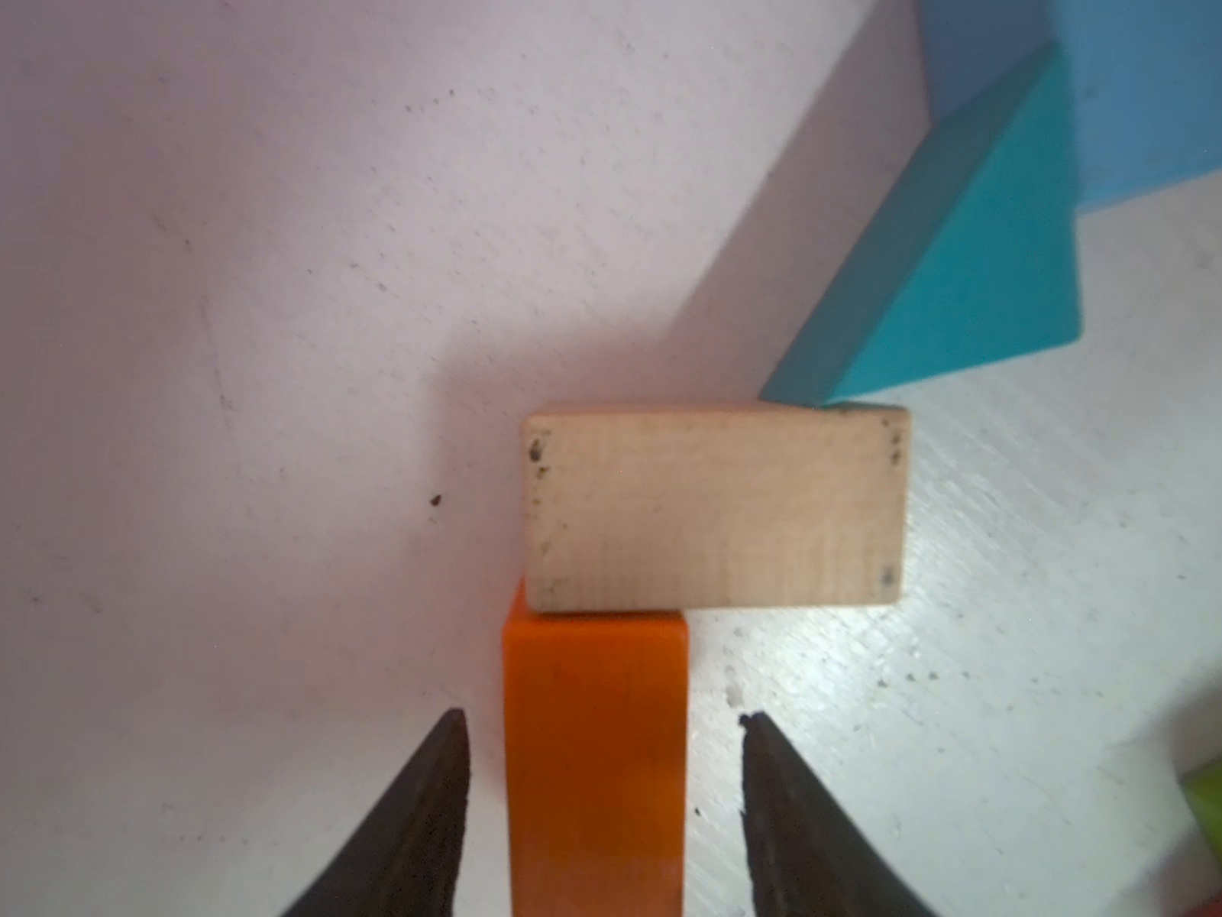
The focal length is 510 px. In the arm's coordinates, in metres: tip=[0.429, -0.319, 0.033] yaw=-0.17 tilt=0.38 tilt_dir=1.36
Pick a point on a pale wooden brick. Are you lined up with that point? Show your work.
Pale wooden brick: pixel (714, 507)
Where the gripper would land: (601, 739)
Gap right in the image ≈ 0.018 m
Gap up in the image ≈ 0.044 m
Image right, in the arm's axes = (cos(yaw), sin(yaw)) = (cos(-0.17), sin(-0.17)) = (0.986, -0.169)
Image up, in the arm's axes = (-sin(yaw), cos(yaw)) = (0.169, 0.986)
Move = gap right × image right + gap up × image up = 0.018 × (0.986, -0.169) + 0.044 × (0.169, 0.986) = (0.025, 0.040) m
Target = tip + move = (0.429, -0.319) + (0.025, 0.040) = (0.454, -0.279) m
Distance to move = √(0.025² + 0.040²) = 0.047 m
Lined up (within 0.02 m)? 0.047 ≥ 0.02, so no
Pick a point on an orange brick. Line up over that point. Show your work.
Orange brick: pixel (594, 792)
Where the gripper would land: (601, 739)
Gap right in the image ≈ -0.001 m
Gap up in the image ≈ -0.001 m
Image right, in the arm's axes = (cos(yaw), sin(yaw)) = (cos(-0.17), sin(-0.17)) = (0.986, -0.169)
Image up, in the arm's axes = (-sin(yaw), cos(yaw)) = (0.169, 0.986)
Move = gap right × image right + gap up × image up = -0.001 × (0.986, -0.169) + (-0.001) × (0.169, 0.986) = (-0.001, -0.001) m
Target = tip + move = (0.429, -0.319) + (-0.001, -0.001) = (0.428, -0.320) m
Distance to move = √((-0.001)² + (-0.001)²) = 0.001 m
Lined up to begin with (within 0.02 m)? 0.001 < 0.02, so yes
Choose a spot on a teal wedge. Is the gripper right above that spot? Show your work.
Teal wedge: pixel (974, 277)
Where the gripper would land: (601, 739)
Gap right in the image ≈ 0.054 m
Gap up in the image ≈ 0.074 m
Image right, in the arm's axes = (cos(yaw), sin(yaw)) = (cos(-0.17), sin(-0.17)) = (0.986, -0.169)
Image up, in the arm's axes = (-sin(yaw), cos(yaw)) = (0.169, 0.986)
Move = gap right × image right + gap up × image up = 0.054 × (0.986, -0.169) + 0.074 × (0.169, 0.986) = (0.066, 0.064) m
Target = tip + move = (0.429, -0.319) + (0.066, 0.064) = (0.495, -0.255) m
Distance to move = √(0.066² + 0.064²) = 0.092 m
Lined up (within 0.02 m)? 0.092 ≥ 0.02, so no
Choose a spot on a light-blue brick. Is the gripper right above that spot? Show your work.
Light-blue brick: pixel (1166, 102)
Where the gripper would land: (601, 739)
Gap right in the image ≈ 0.078 m
Gap up in the image ≈ 0.096 m
Image right, in the arm's axes = (cos(yaw), sin(yaw)) = (cos(-0.17), sin(-0.17)) = (0.986, -0.169)
Image up, in the arm's axes = (-sin(yaw), cos(yaw)) = (0.169, 0.986)
Move = gap right × image right + gap up × image up = 0.078 × (0.986, -0.169) + 0.096 × (0.169, 0.986) = (0.093, 0.081) m
Target = tip + move = (0.429, -0.319) + (0.093, 0.081) = (0.522, -0.238) m
Distance to move = √(0.093² + 0.081²) = 0.123 m
Lined up (within 0.02 m)? 0.123 ≥ 0.02, so no
